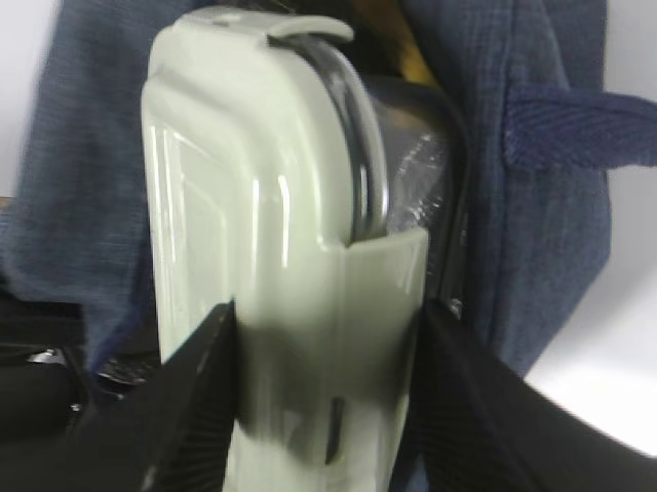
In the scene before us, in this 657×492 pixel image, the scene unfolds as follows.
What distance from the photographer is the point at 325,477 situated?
10.5 centimetres

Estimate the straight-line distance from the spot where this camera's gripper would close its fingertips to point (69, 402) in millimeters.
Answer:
443

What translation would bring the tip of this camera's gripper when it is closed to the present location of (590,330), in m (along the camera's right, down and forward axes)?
(0.123, 0.023, 0.116)

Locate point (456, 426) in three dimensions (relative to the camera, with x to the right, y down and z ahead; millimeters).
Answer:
(20, 32, 81)

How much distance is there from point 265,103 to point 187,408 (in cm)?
5.2

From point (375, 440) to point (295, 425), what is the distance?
0.058ft

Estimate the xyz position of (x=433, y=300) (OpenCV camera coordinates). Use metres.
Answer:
(0.023, 0.017, 0.114)

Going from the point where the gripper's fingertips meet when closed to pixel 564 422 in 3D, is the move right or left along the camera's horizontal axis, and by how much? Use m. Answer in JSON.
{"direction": "right", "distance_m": 0.034}

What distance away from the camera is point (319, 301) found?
89 mm

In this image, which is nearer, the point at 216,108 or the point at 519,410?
the point at 519,410

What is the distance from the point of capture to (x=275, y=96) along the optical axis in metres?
0.09

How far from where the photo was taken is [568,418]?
0.239ft

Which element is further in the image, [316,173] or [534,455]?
[316,173]

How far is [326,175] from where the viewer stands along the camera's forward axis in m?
0.08

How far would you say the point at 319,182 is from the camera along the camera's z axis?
0.276 ft

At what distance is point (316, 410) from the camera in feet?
0.32

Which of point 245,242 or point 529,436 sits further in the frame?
point 245,242

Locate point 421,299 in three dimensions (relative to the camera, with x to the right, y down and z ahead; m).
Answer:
(0.019, 0.015, 0.105)

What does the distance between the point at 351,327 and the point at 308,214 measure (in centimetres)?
2.3

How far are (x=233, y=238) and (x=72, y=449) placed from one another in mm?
46

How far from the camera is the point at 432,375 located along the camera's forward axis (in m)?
0.10

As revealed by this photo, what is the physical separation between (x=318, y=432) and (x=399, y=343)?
0.02 meters

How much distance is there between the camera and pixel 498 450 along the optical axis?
0.06 metres

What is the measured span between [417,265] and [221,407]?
45mm

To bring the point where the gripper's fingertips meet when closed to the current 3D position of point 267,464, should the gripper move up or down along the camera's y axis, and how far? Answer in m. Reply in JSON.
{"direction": "down", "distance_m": 0.026}
